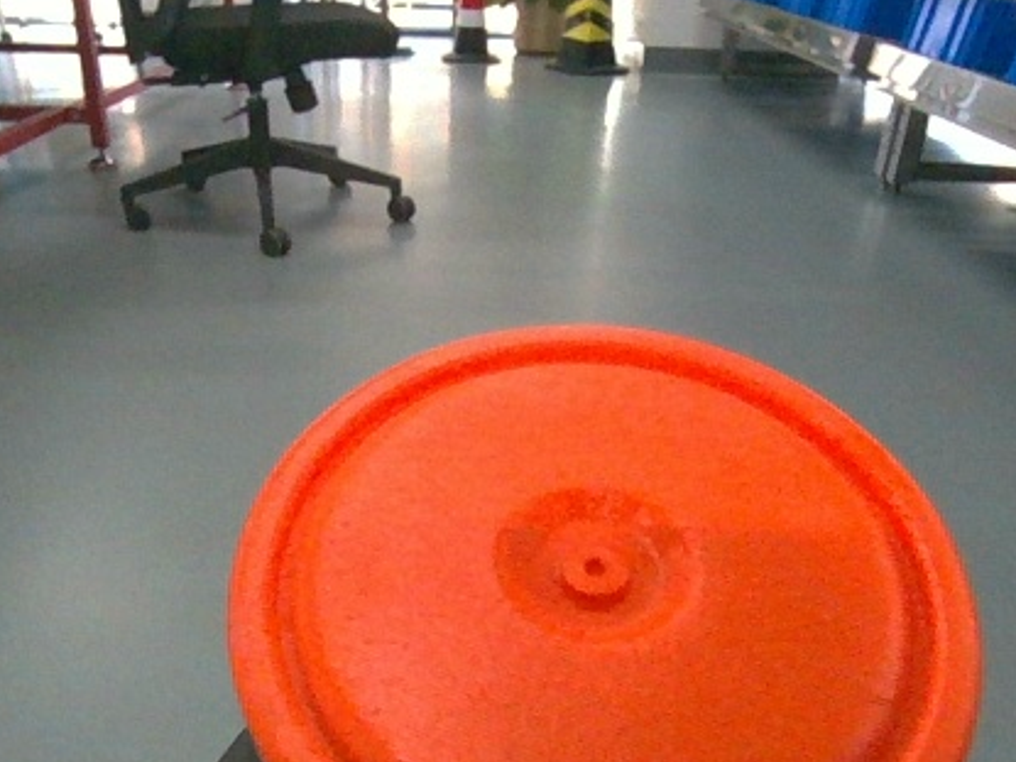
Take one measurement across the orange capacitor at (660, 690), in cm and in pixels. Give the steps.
Actual size: about 4.7 cm
Edge pixels: (236, 690), (980, 690)
Size in the image = 980 - 236 = 744 px
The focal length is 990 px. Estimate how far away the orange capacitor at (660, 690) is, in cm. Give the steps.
Distance = focal length * actual size / size in the image = 990 * 4.7 / 744 = 6.3 cm
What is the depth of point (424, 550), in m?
0.066
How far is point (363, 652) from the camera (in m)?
0.063
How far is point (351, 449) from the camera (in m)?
0.069
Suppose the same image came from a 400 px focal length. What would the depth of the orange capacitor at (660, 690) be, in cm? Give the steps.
Distance = focal length * actual size / size in the image = 400 * 4.7 / 744 = 2.5 cm
